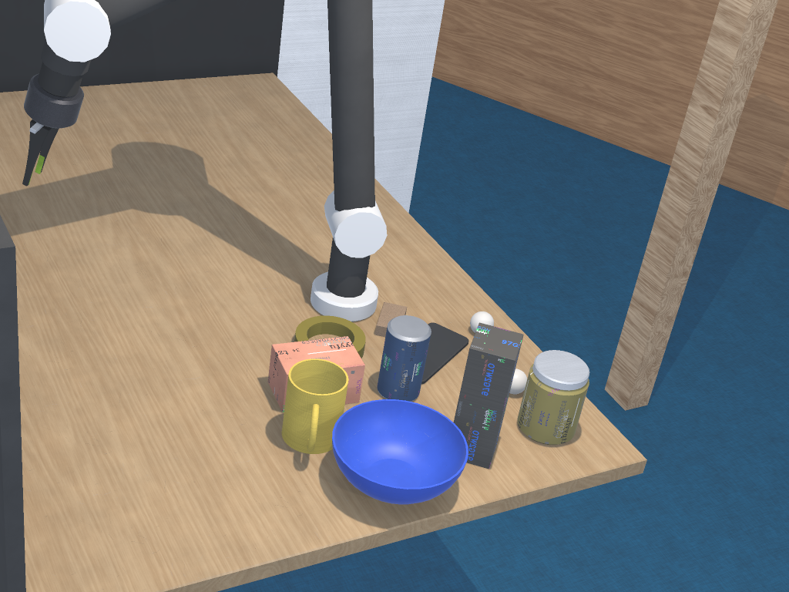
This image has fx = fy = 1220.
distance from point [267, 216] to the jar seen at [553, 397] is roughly 0.75 m
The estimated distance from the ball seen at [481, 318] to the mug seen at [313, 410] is 0.45 m.
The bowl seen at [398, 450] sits 1.75 m from the camera.
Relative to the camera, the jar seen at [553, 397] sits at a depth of 1.76 m.
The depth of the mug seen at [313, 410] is 1.66 m.
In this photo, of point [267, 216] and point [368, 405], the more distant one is point [267, 216].
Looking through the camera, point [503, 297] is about 3.69 m away.
